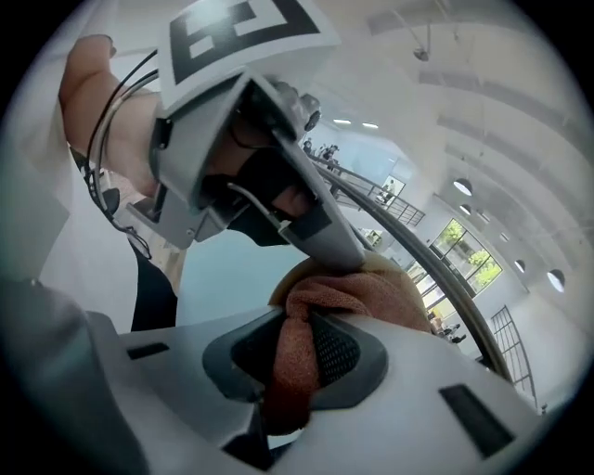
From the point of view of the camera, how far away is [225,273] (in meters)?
0.391

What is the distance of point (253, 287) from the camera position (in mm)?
400

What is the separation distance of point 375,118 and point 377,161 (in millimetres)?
3001

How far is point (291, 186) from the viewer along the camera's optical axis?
78 mm

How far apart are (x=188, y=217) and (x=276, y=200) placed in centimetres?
7.0

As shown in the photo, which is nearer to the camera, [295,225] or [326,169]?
[295,225]

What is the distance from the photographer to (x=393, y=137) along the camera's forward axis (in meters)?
2.491

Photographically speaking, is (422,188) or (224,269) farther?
(422,188)

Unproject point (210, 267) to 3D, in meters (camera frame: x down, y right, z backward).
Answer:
(0.091, -0.264, -0.382)

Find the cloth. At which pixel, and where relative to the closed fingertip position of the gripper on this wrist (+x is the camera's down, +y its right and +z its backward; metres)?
(327, 294), offset (-0.021, 0.024, 0.032)

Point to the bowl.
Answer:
(397,270)

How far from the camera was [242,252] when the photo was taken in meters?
0.484

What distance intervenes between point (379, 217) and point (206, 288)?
0.861 metres

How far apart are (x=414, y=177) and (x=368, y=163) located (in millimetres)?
1824

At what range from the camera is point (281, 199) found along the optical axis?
0.082 metres

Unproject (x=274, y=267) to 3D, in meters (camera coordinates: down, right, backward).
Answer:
(0.109, -0.083, -0.499)

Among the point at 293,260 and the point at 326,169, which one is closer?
the point at 293,260

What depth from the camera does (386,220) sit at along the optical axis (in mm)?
694

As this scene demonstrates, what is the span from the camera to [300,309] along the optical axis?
0.249ft
